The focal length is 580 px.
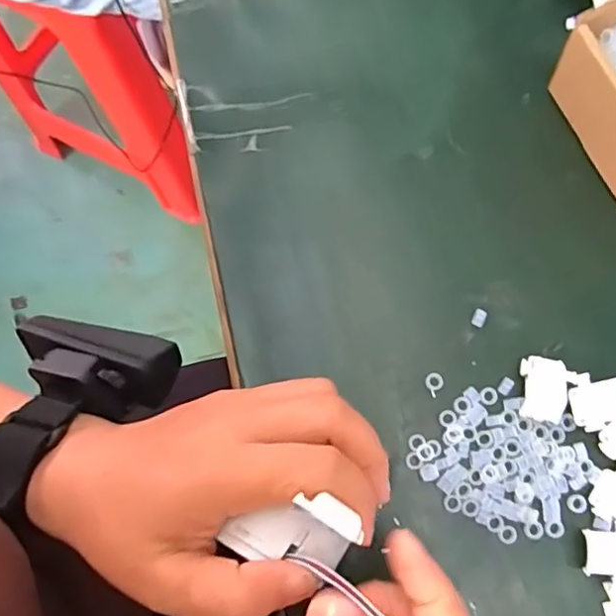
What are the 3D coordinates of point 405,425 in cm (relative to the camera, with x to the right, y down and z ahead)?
(5.2, 6.2, 29.7)

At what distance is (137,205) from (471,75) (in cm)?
93.7

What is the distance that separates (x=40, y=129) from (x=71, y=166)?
0.369 ft

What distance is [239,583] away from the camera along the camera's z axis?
0.21m

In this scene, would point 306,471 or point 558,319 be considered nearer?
point 306,471

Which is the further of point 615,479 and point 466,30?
point 466,30

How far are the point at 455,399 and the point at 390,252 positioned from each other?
0.298 ft

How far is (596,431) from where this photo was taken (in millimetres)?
282

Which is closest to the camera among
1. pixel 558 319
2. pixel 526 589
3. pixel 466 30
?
pixel 526 589

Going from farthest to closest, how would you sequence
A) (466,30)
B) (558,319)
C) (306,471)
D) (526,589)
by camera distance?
(466,30), (558,319), (526,589), (306,471)

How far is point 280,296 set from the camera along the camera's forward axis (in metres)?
0.32

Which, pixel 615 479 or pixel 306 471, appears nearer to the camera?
pixel 306 471

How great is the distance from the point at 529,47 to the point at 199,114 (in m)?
0.21

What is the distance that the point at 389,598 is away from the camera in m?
0.21

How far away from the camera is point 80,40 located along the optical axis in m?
0.85

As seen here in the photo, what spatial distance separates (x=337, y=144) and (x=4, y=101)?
1.16 m

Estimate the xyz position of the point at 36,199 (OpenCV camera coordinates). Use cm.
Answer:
(-50.0, -19.8, 123.2)

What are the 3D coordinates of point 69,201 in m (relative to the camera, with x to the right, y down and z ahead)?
(-0.434, -0.194, 1.214)

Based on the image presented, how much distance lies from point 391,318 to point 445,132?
0.395 feet

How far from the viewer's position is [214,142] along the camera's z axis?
1.147ft

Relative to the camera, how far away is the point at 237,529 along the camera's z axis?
0.756 ft

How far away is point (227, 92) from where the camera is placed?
1.184 ft

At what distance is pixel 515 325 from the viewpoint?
307 mm
